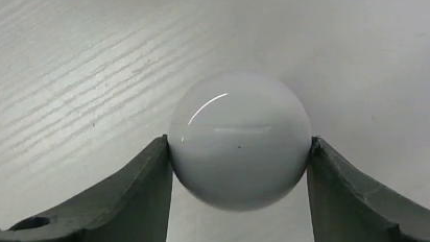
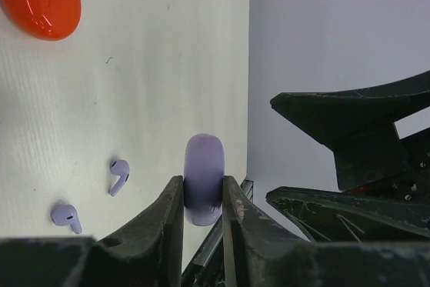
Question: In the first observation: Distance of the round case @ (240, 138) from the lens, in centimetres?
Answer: 12.9

